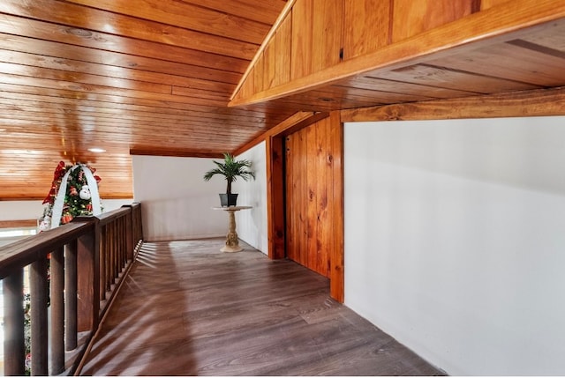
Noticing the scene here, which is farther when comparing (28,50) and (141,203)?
(141,203)

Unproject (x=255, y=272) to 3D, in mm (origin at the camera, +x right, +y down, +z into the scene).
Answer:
(-293, 914, 2889)

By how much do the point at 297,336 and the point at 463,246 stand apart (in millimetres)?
1077

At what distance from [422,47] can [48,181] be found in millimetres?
7003

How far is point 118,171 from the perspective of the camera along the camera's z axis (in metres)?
5.55

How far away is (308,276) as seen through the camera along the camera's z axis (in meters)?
2.75

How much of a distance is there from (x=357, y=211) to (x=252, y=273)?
4.87ft

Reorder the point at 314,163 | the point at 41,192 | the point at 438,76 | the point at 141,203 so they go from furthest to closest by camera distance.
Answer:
1. the point at 41,192
2. the point at 141,203
3. the point at 314,163
4. the point at 438,76

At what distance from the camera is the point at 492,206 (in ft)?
3.73

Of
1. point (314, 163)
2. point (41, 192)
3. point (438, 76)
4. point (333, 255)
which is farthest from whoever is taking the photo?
point (41, 192)

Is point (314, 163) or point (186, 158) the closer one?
point (314, 163)

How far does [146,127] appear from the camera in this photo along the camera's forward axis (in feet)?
10.9

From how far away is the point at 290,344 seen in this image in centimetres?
157

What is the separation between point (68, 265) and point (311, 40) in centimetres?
173

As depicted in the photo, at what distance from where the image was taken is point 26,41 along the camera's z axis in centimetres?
150

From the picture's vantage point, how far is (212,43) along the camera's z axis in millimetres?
1681

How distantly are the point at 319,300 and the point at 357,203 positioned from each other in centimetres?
87

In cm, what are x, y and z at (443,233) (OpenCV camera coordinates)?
(81, 22, 134)

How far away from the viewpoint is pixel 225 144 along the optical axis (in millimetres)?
4570

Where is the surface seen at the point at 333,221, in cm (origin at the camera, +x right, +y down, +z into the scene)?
(43, 28, 225)

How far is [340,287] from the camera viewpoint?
2107 mm

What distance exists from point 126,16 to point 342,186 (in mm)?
1711

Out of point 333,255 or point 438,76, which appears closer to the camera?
point 438,76
